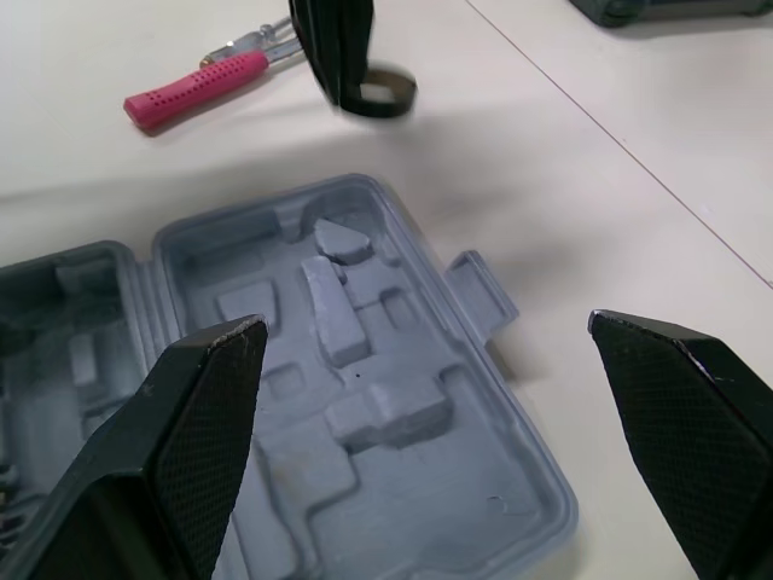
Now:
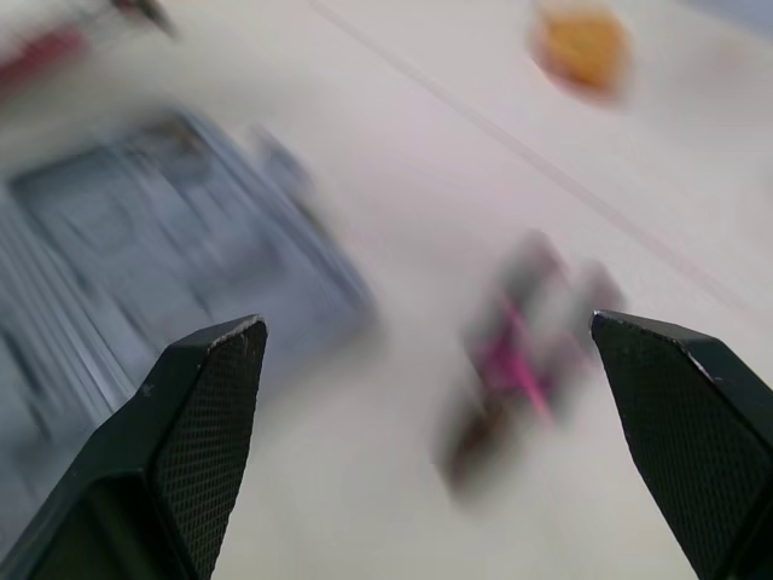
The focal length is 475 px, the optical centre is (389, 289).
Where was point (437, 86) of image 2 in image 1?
[679, 201]
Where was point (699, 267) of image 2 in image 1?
out of view
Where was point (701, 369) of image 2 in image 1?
on the gripper
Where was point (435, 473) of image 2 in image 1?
out of view
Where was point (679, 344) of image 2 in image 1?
on the gripper
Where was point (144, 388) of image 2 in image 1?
on the gripper
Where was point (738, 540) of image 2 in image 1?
on the gripper
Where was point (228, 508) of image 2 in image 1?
on the gripper
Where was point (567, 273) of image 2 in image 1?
out of view
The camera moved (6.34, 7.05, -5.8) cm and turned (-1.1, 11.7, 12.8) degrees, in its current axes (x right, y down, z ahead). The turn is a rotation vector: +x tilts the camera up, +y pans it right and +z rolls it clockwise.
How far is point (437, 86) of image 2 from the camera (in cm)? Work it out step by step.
In image 1: (679, 201)
Lens distortion: small
With the camera's turn undone = (679, 201) rotated by (1.1, -11.7, -12.8) degrees = (536, 153)
Shift in x = 536 − 437 = 99 px
Pixels from centre = 536 − 389 = 147 px
Depth = (focal length × move right − pixels from centre × move ahead) ÷ shift = (475 × 6.34 − 147 × (-5.8)) ÷ 99 = (3011.5 − (-852.6)) ÷ 99 = 3864.1 ÷ 99 = 39.0 cm
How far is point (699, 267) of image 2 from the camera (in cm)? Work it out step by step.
In image 1: out of view, so can't triangulate
Estimated depth ≈ 29.7 cm
